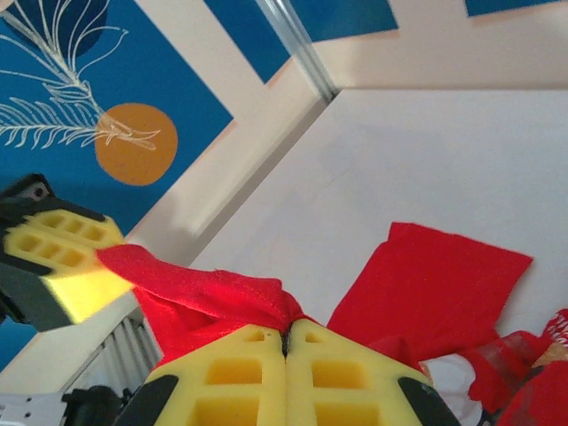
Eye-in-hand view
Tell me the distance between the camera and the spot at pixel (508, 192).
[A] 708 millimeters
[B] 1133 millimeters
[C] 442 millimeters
C
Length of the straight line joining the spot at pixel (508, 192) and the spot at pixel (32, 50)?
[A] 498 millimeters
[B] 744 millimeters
B
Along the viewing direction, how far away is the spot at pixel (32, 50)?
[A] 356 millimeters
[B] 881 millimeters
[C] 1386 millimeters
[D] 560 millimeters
D
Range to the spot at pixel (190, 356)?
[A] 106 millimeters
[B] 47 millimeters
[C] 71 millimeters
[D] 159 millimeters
C
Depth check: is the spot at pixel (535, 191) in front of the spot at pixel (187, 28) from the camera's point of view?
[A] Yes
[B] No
A
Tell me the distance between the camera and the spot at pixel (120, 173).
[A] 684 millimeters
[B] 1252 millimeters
A
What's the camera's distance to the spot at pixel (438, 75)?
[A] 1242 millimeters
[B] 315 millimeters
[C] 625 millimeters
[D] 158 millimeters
C
